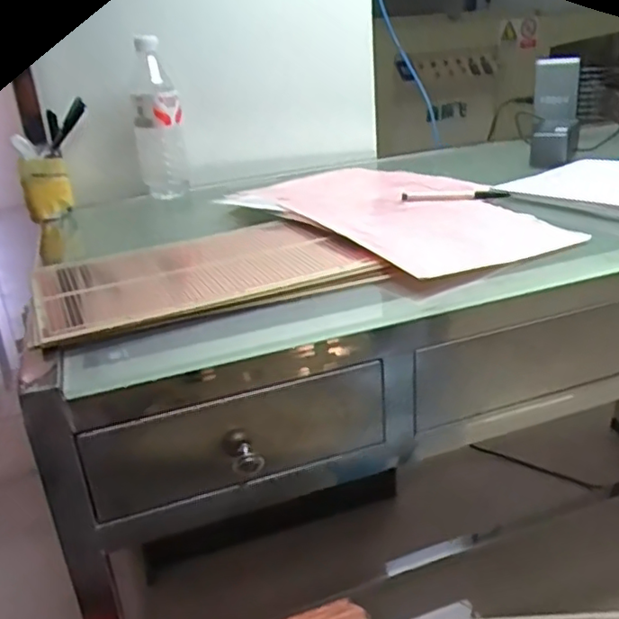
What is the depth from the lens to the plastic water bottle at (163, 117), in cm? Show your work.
Opposite edges: (148, 35), (166, 199)
Physical size across the view ≈ 24.3 cm
Apparent size = √((166 − 148)² + (199 − 35)²) = 165 px
Focal length ≈ 640 px
Depth = focal length × physical size / apparent size = 640 × 24.3 / 165 = 94.3 cm
